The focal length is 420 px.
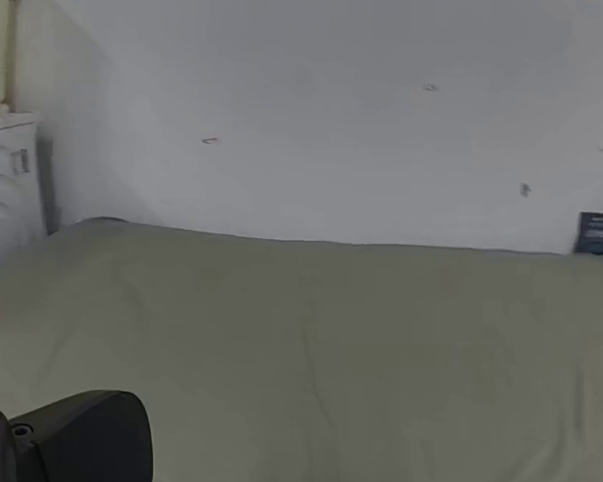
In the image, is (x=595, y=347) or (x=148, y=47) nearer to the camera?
(x=595, y=347)

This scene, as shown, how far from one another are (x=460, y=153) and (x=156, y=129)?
93.3 cm

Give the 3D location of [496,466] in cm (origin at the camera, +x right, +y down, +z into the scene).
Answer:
(22.7, 28.8, 43.6)

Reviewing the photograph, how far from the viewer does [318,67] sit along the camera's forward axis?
1.123m

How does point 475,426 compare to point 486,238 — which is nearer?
point 475,426

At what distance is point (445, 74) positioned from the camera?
1079mm

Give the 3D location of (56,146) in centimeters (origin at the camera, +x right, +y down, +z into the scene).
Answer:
(-87.4, -30.4, 131.2)

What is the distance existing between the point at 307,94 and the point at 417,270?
581 millimetres

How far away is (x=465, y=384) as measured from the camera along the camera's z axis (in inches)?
23.19

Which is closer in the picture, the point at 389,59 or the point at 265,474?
the point at 265,474

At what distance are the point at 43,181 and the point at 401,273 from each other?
1.280 m

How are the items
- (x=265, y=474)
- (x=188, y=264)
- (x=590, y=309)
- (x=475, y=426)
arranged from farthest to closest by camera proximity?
1. (x=188, y=264)
2. (x=590, y=309)
3. (x=475, y=426)
4. (x=265, y=474)

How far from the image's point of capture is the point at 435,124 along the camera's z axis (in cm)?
113.0

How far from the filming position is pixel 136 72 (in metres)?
1.194

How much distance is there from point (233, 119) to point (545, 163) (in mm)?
965

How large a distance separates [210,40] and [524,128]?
97.6 cm

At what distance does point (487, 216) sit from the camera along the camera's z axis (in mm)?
1201

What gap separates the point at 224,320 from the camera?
769mm

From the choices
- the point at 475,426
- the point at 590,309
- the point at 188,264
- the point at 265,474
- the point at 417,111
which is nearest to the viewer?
the point at 265,474

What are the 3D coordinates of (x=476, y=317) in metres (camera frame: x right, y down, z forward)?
(0.345, 0.159, 0.783)

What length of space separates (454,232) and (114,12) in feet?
4.225

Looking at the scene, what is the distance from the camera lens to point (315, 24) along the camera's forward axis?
1.083 m

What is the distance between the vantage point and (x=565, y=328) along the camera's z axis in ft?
2.332
